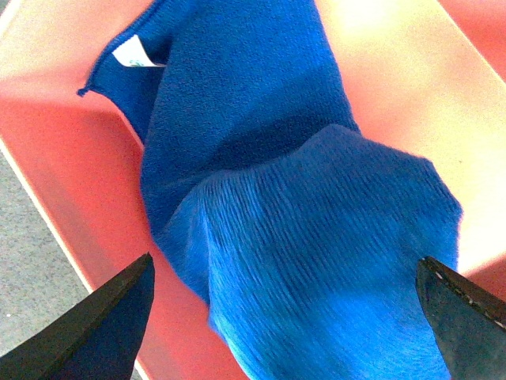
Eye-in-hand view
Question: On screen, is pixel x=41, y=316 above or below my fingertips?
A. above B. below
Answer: B

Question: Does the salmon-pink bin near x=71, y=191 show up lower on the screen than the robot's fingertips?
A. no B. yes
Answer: A

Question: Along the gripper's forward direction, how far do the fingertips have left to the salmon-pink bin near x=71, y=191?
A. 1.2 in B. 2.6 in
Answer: B

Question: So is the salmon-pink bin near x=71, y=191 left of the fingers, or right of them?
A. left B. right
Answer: A

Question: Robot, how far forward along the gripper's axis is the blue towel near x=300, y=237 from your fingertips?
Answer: 0.6 in.

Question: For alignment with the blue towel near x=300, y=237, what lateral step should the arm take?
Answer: Right 0.4 in.

